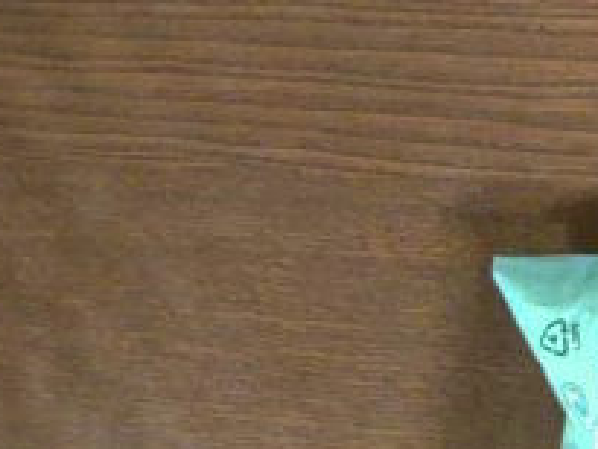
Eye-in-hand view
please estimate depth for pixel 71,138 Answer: 302 mm
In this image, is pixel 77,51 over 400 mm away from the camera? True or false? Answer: false
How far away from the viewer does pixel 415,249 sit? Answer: 272 mm
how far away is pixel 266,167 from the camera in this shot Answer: 284 mm
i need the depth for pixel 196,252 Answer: 290 mm
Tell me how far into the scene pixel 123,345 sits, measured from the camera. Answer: 296 mm
